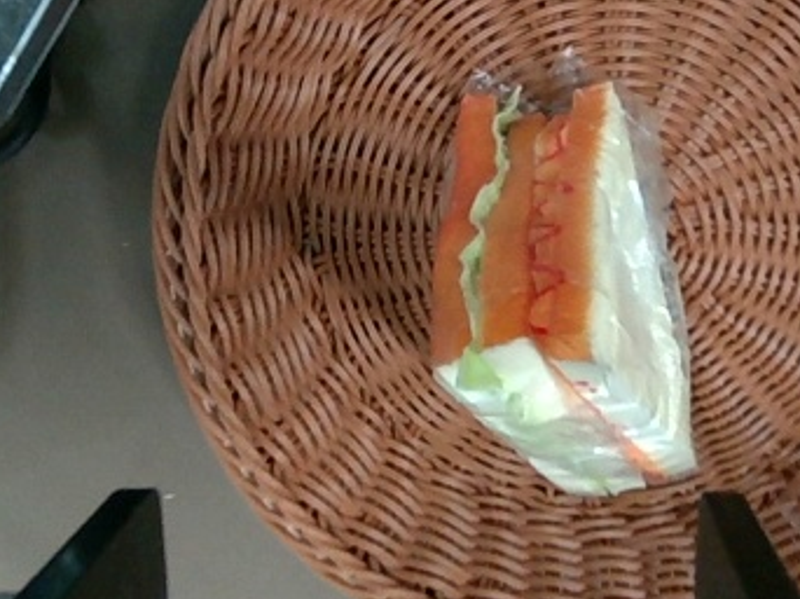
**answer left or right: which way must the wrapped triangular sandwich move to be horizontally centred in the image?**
left

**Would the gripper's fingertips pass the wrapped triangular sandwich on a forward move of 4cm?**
no

